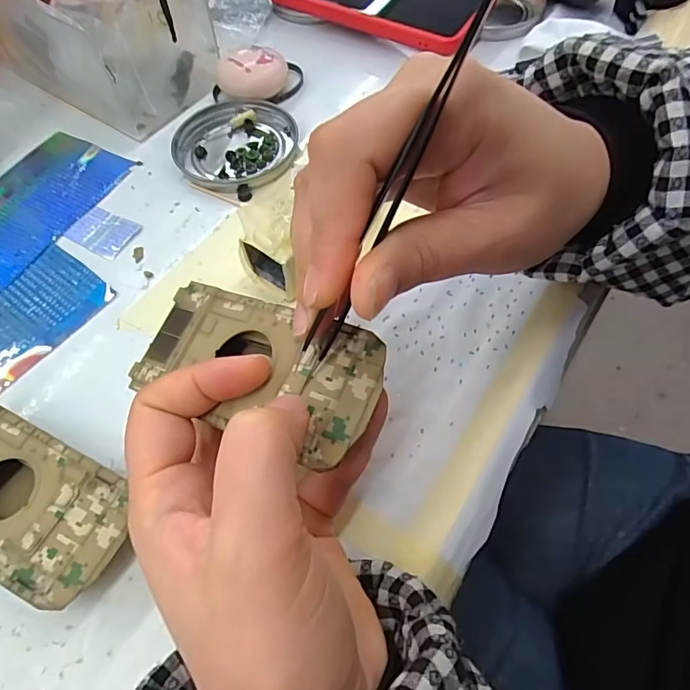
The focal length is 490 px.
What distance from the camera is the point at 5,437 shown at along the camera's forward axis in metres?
0.202

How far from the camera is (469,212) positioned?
147mm

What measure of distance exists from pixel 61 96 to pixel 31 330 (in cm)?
20.0

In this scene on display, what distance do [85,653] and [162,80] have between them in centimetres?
32.6

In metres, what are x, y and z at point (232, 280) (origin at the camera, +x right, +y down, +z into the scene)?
(-0.062, -0.035, 0.267)

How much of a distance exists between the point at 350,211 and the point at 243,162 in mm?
213

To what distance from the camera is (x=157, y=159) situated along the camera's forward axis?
0.319 metres

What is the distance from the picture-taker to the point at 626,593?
12.42 inches

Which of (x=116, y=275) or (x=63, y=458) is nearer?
(x=63, y=458)

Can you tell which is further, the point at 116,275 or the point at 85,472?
the point at 116,275

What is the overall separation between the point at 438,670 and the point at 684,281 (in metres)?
0.204

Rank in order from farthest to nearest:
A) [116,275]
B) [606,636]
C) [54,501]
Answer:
[606,636] → [116,275] → [54,501]

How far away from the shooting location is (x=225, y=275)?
0.269 m

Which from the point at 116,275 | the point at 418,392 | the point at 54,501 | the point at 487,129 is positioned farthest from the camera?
the point at 116,275

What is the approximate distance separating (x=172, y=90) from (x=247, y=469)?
1.029 ft

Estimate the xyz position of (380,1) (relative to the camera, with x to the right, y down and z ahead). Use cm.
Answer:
(3.1, -29.8, 42.3)

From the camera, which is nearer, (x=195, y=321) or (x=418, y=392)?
(x=195, y=321)

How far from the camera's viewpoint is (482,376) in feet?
0.757

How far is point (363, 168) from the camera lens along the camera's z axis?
0.120 meters

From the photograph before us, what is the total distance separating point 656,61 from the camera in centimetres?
16.5

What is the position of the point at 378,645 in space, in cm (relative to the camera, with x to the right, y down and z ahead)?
(1.0, 9.3, 15.1)

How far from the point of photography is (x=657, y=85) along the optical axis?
6.52 inches

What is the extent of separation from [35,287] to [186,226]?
8.9 cm
